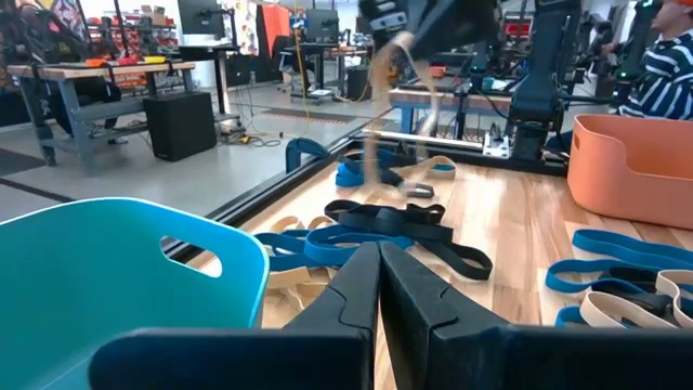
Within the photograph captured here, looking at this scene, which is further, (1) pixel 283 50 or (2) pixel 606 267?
(1) pixel 283 50

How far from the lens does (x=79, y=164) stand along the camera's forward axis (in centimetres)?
343.0

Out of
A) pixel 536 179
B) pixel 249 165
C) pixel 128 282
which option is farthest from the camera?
pixel 249 165

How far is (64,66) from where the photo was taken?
9.209 feet

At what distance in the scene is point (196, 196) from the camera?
2.785 metres

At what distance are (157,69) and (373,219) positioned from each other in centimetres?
335.8

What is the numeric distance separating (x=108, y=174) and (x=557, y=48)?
362.6 cm

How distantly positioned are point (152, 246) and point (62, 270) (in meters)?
0.060

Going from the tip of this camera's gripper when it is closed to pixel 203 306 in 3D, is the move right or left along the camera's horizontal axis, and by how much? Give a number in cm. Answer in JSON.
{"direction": "left", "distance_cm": 12.0}

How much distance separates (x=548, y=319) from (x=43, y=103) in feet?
14.737

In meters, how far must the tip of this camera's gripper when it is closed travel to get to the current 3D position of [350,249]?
0.268

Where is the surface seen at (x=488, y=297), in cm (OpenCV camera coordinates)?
(13.9, 9.8, 34.6)

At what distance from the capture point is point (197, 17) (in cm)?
406.5

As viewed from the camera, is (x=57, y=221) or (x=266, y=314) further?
(x=266, y=314)

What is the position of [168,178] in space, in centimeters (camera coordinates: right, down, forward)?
(-160.8, -17.6, 311.5)

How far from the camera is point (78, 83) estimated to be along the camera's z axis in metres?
3.176

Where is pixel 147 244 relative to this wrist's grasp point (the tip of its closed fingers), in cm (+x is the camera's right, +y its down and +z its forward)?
(-16.4, 1.6, 15.8)

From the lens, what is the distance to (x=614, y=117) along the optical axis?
1.957 feet

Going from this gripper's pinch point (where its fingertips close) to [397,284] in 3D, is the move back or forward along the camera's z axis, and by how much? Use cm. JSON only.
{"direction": "back", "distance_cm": 3.1}

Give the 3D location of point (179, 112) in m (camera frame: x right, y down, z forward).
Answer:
(-1.676, -0.848, 3.451)

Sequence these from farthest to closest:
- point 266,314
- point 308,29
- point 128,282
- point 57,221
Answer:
point 308,29, point 266,314, point 128,282, point 57,221

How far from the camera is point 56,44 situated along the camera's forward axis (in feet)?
9.876

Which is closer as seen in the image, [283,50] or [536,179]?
[536,179]

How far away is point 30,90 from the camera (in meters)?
3.281

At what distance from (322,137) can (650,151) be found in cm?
385.7

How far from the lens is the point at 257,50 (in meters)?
5.129

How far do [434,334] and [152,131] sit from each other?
13.242 feet
